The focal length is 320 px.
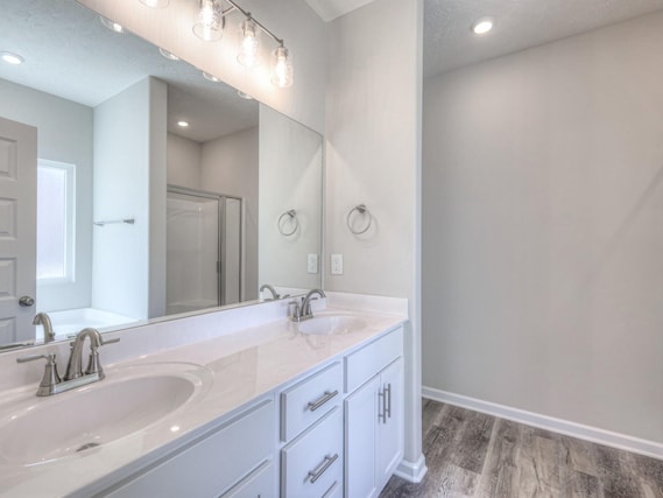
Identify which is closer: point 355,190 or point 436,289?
point 355,190

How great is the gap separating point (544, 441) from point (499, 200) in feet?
5.21

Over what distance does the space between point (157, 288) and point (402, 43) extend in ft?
5.72

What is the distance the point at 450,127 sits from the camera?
8.34 feet

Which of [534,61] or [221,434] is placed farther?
[534,61]

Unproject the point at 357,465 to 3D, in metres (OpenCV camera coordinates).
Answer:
(0.10, 0.86, 1.28)

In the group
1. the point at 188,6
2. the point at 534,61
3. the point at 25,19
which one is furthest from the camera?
the point at 534,61

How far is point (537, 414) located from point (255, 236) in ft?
7.32

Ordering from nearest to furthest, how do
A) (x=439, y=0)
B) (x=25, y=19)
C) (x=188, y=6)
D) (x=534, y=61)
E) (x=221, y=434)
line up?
(x=221, y=434) → (x=25, y=19) → (x=188, y=6) → (x=439, y=0) → (x=534, y=61)

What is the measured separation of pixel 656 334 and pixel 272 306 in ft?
7.23

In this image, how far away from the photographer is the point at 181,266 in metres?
1.28

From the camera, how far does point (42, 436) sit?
70 cm

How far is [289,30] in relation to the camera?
1729 mm

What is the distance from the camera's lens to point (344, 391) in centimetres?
120

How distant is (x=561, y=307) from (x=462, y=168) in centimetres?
116

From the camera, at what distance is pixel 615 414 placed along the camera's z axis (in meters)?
2.05

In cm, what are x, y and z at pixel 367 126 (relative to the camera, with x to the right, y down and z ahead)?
(20, -71, 188)

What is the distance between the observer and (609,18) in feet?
6.58

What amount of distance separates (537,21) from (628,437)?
2.57 metres

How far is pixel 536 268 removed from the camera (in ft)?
7.42

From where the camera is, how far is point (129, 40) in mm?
1048

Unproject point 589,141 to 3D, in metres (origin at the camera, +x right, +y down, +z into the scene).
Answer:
(1.61, -0.68, 2.11)

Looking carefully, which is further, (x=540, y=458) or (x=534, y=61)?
(x=534, y=61)
